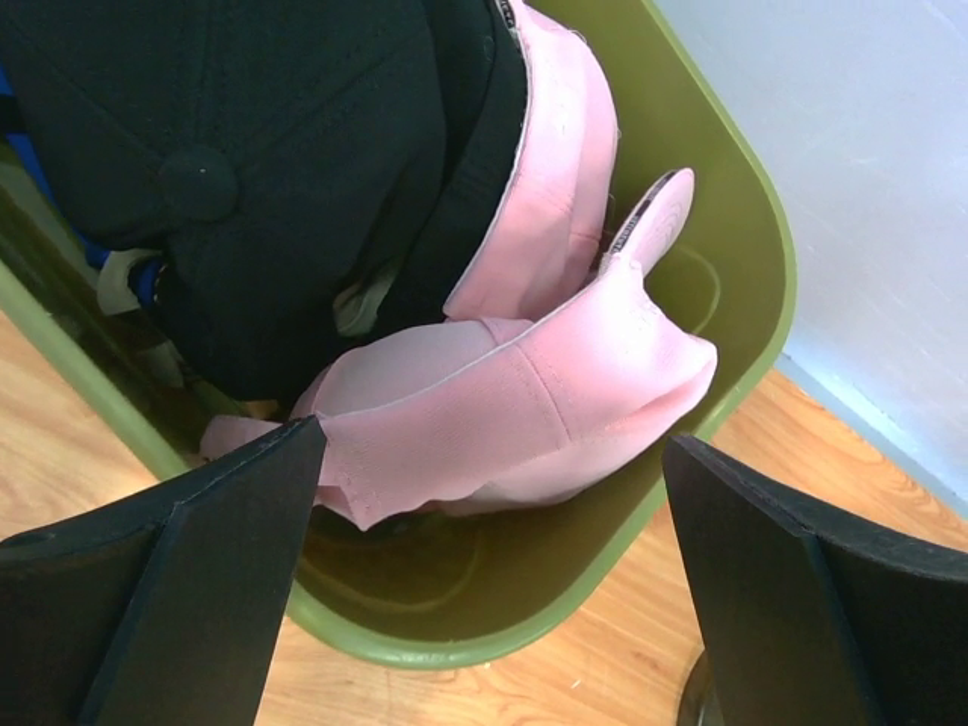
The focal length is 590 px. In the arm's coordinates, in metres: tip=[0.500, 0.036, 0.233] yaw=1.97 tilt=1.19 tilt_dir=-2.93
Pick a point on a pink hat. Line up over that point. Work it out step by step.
Pink hat: at (469, 416)
Going straight down, the gripper lands at: (482, 444)
Offset right in the image ≈ -0.005 m
Offset up in the image ≈ 0.006 m
Image right, in the arm's axes = (cos(yaw), sin(yaw)) = (cos(1.97), sin(1.97)) = (-0.389, 0.921)
Image up, in the arm's axes = (-sin(yaw), cos(yaw)) = (-0.921, -0.389)
Move = offset right × image right + offset up × image up = -0.005 × (-0.389, 0.921) + 0.006 × (-0.921, -0.389) = (-0.004, -0.007) m
New position = tip + move = (0.500, 0.036) + (-0.004, -0.007) = (0.496, 0.029) m
Length of the move = √((-0.004)² + (-0.007)²) = 0.008 m
Lined up before moving (within 0.02 m)? 0.008 < 0.02, so yes
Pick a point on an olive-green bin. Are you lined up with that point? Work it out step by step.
Olive-green bin: at (442, 593)
Going straight down, the gripper lands at: (482, 444)
Offset right in the image ≈ 0.024 m, after correcting for the viewing angle (in raw pixels, the point is left of the landing spot)
Offset up in the image ≈ -0.045 m
Image right, in the arm's axes = (cos(yaw), sin(yaw)) = (cos(1.97), sin(1.97)) = (-0.389, 0.921)
Image up, in the arm's axes = (-sin(yaw), cos(yaw)) = (-0.921, -0.389)
Move = offset right × image right + offset up × image up = 0.024 × (-0.389, 0.921) + (-0.045) × (-0.921, -0.389) = (0.032, 0.040) m
New position = tip + move = (0.500, 0.036) + (0.032, 0.040) = (0.532, 0.076) m
Length of the move = √(0.032² + 0.040²) = 0.051 m
Lined up (within 0.02 m)? 0.051 ≥ 0.02, so no
